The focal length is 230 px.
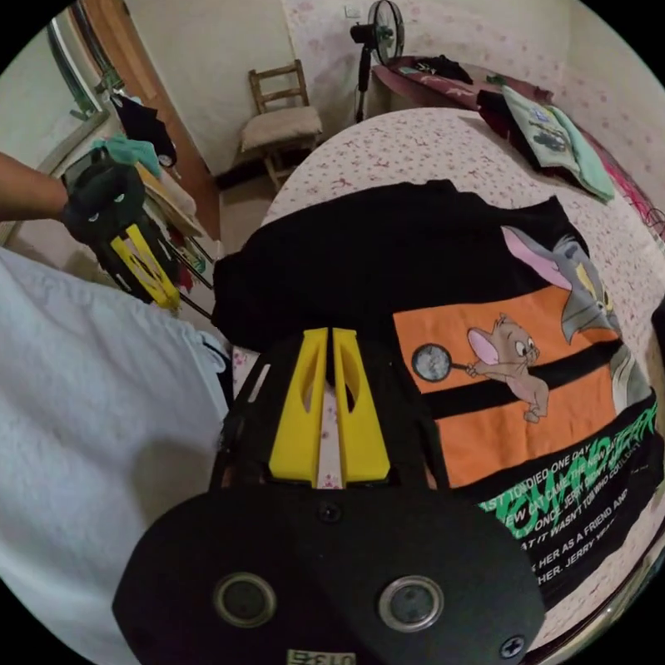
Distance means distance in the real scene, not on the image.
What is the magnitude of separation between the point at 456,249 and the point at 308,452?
0.26 m

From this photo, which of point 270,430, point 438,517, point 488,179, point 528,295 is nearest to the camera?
point 438,517

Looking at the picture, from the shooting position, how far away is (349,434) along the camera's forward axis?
0.07 m

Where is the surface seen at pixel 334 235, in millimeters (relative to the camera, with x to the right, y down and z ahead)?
(3, -108, 250)

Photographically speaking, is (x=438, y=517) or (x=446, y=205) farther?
(x=446, y=205)

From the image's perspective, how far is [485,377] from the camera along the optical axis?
7.16 inches

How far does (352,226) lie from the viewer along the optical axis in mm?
252

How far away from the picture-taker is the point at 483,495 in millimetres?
146

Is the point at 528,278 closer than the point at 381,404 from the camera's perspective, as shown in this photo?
No

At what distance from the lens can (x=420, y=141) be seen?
33.9cm

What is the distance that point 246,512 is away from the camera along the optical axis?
4.3 centimetres

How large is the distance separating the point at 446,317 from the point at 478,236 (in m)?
0.12

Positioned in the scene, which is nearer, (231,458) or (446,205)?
(231,458)

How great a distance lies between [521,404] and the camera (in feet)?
0.55

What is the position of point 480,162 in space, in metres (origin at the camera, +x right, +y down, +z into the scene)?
(0.277, -0.312, 0.314)

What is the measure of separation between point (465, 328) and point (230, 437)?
0.21 meters

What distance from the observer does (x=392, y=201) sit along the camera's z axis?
0.854 ft

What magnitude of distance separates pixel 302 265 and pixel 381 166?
0.23 m

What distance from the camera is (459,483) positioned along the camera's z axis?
154 mm

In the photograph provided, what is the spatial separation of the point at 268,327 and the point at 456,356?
7.15 inches

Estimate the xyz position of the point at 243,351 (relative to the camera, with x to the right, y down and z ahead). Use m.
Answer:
(-0.094, 0.020, 0.236)

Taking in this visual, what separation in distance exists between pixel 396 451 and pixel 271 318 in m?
0.19

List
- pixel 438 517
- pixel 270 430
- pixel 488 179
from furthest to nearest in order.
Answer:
pixel 488 179, pixel 270 430, pixel 438 517
